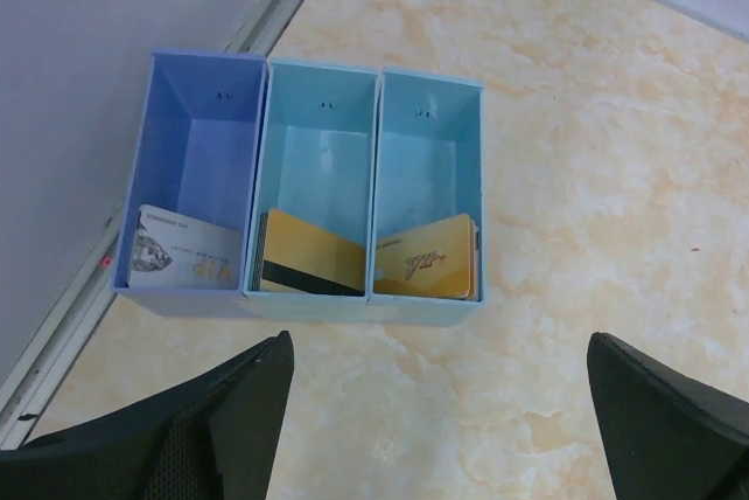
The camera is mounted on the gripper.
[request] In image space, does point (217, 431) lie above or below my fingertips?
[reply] below
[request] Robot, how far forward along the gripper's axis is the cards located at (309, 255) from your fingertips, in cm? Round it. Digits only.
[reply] 15
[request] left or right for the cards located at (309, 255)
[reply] left
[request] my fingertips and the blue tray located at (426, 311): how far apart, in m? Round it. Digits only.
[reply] 0.19
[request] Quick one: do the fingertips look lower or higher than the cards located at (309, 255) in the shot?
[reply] lower
